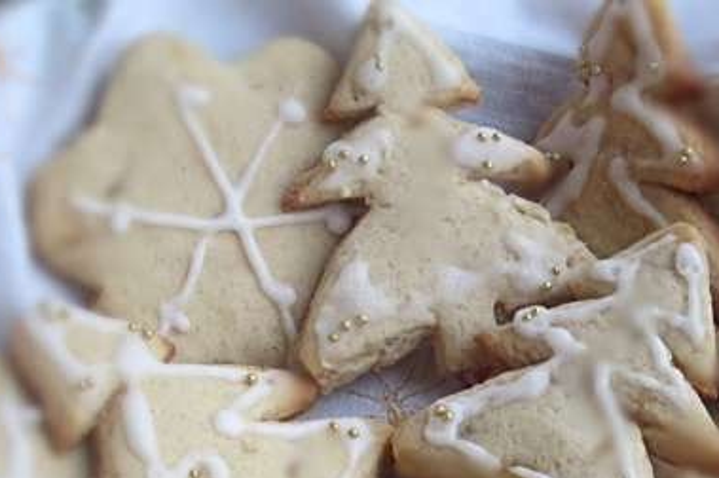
How far does the cookie seen at (583, 423) sit from the spot at (647, 359) in cm? A rough figure will do. Format: JSON
Answer: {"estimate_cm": 2}
depth from camera for the snowflake shaped cookie seen at (196, 200)
Answer in cm. A rough figure will do. Format: JSON
Answer: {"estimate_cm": 48}
distance the snowflake shaped cookie seen at (196, 200) and the spot at (460, 279)
Answer in cm. A rough figure will do. Format: JSON
Answer: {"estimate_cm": 6}
